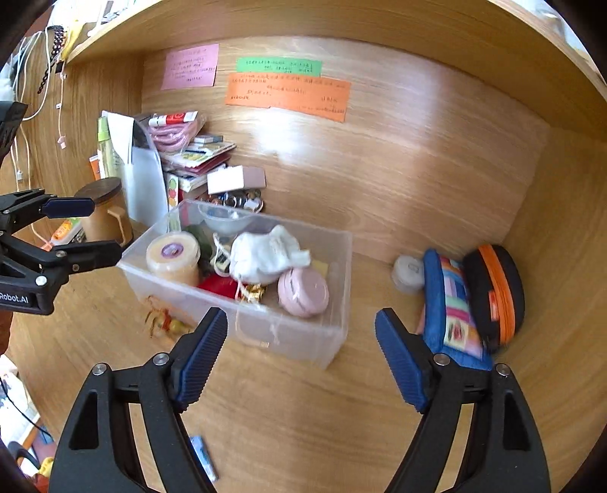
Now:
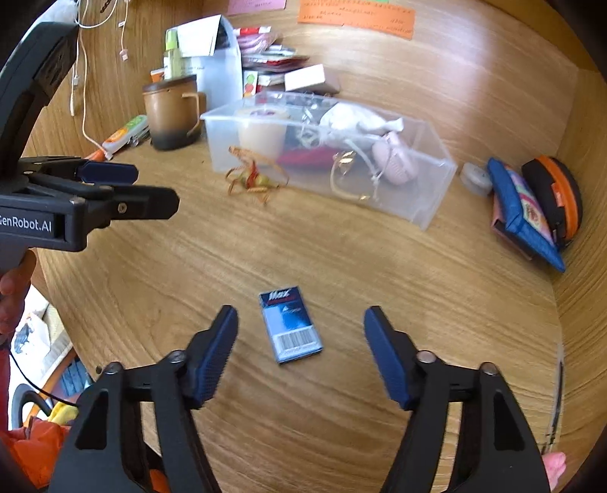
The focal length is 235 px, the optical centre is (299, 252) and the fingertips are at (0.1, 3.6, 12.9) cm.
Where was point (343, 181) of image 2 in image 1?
[246, 326]
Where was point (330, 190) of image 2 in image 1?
[235, 334]
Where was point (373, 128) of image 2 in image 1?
[275, 270]
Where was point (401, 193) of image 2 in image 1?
[303, 336]
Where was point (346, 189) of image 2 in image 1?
[249, 334]
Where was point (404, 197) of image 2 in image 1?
[306, 340]
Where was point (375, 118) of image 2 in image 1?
[278, 258]
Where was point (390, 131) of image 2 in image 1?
[295, 268]
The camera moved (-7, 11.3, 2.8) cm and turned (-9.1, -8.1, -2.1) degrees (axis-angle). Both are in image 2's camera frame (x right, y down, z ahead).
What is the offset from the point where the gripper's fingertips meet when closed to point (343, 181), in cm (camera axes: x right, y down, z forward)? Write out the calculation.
In image 1: (246, 326)
Lens distortion: too large to triangulate
Depth by eye ≈ 21.6 cm
Right of the camera ≈ 4.2 cm
Down from the camera ≈ -6.8 cm
From the fingertips = (right, down, depth) − fingertips = (4.2, -6.8, 21.6) − (0.1, 3.6, 12.9) = (4.1, -10.4, 8.7) cm
Between the fingers? no
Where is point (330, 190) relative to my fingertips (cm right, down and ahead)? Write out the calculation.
In image 1: (235, 334)
Lens distortion: too large to triangulate
Depth by eye ≈ 23.0 cm
Right of the camera = (x − centre x) × depth / focal length = (330 − 299) × 23.0 / 235 = 3.0 cm
Down from the camera = (y − centre y) × depth / focal length = (190 − 252) × 23.0 / 235 = -6.1 cm
From the fingertips = (right, down, depth) − fingertips = (3.0, -6.1, 23.0) − (0.1, 3.6, 12.9) = (2.9, -9.7, 10.1) cm
Between the fingers? no
